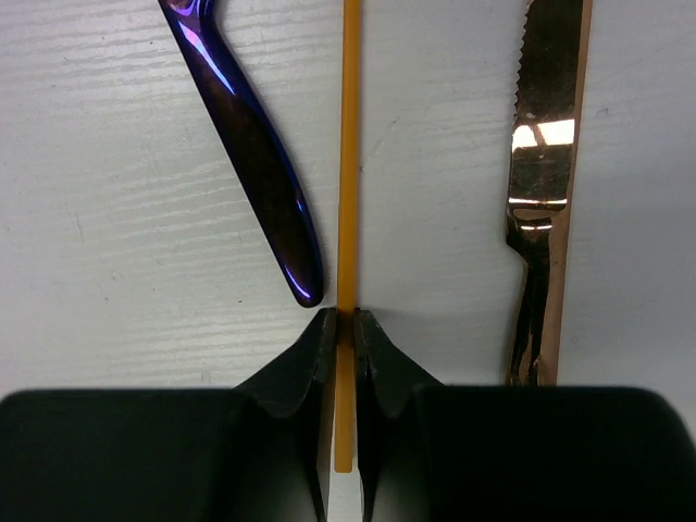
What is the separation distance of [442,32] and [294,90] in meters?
0.05

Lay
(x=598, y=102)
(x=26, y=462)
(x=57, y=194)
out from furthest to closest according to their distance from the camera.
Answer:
(x=57, y=194) → (x=598, y=102) → (x=26, y=462)

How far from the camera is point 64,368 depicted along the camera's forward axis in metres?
0.17

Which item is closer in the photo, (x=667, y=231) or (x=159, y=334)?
(x=667, y=231)

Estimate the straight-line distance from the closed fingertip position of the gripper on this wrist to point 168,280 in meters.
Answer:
0.06

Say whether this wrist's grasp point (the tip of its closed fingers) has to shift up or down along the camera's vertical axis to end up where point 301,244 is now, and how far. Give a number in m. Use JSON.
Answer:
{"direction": "up", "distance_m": 0.026}

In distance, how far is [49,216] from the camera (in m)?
0.15

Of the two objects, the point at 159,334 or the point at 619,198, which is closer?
the point at 619,198

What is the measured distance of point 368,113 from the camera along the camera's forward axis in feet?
0.43

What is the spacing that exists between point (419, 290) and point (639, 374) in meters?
0.08

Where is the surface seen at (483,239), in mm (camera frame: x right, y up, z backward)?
(45, 6, -139)

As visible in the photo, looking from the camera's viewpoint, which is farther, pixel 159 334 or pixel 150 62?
pixel 159 334

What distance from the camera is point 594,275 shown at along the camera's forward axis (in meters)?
0.14

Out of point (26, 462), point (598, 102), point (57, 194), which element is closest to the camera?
point (26, 462)

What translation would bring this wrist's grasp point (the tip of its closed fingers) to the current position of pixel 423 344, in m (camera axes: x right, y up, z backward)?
(0.028, -0.009, -0.001)

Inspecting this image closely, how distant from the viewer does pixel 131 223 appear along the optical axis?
0.15m

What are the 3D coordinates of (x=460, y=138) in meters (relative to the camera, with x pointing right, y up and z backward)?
(0.036, 0.037, -0.132)

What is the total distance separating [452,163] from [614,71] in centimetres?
5.2

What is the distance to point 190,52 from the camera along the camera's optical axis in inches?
5.07

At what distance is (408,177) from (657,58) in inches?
3.07

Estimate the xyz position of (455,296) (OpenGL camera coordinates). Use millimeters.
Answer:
(37, -12, -145)

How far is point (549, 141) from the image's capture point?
128 millimetres

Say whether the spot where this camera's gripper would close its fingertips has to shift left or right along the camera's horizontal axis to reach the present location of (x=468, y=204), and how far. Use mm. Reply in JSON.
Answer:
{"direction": "right", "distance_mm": 40}

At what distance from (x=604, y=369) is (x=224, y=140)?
149mm

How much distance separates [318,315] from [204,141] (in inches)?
2.64

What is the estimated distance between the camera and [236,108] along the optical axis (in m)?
0.13

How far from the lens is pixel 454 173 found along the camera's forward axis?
0.442 ft
